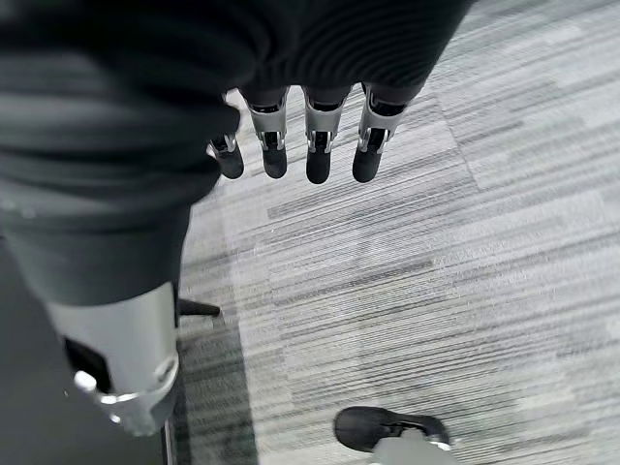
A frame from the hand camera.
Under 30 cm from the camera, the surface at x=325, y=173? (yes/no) Yes.
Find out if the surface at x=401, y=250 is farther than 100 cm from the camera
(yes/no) No.
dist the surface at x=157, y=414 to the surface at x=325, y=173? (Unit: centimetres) Just about 15.6 cm.
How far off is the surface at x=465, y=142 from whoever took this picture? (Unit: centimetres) It's about 61.5 cm away.
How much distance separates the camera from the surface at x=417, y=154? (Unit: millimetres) 635 mm.
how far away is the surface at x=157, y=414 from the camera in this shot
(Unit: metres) I'd estimate 0.086 m.
